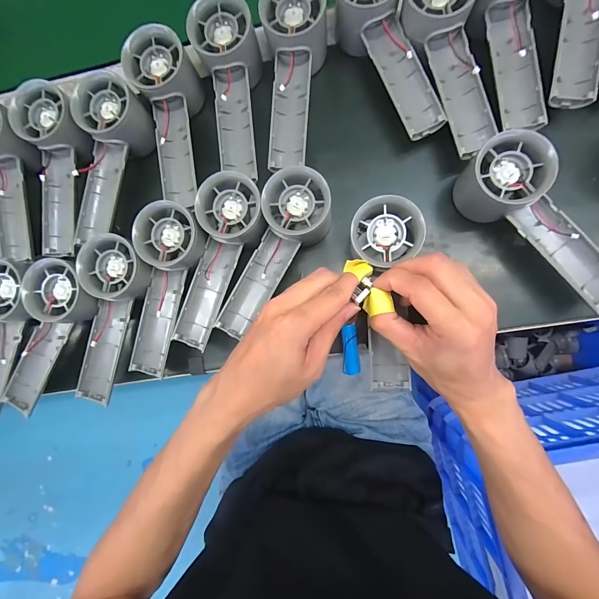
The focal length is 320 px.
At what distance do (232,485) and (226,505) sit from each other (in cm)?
2.4

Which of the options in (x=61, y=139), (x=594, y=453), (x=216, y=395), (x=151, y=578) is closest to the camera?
(x=216, y=395)

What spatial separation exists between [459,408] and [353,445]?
8.02 inches

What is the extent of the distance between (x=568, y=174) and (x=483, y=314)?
191 millimetres

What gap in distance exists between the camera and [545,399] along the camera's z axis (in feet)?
1.82

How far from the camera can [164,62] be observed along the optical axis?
28.9cm

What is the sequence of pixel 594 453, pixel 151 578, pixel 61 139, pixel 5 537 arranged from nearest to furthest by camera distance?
pixel 151 578 → pixel 61 139 → pixel 594 453 → pixel 5 537

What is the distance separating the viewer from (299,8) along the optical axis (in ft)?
0.90

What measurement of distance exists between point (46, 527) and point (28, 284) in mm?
1277

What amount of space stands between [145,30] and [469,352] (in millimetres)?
371

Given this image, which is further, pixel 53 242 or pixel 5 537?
pixel 5 537

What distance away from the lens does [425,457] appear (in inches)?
17.83

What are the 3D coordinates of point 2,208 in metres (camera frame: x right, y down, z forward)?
(-0.306, -0.093, 0.325)

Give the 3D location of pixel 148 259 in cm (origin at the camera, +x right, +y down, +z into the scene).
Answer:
(-13.2, -3.5, 27.8)

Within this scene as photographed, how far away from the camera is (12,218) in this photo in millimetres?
325

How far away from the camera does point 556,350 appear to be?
794 millimetres

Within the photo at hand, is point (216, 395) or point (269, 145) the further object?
point (269, 145)

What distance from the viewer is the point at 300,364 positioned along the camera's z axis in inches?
8.93

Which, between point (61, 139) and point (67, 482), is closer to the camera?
point (61, 139)

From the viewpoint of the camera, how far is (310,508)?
356mm

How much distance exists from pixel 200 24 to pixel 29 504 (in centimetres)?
146.0

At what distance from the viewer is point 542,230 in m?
0.27

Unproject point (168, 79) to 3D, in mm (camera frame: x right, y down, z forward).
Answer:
(-118, -198, 284)
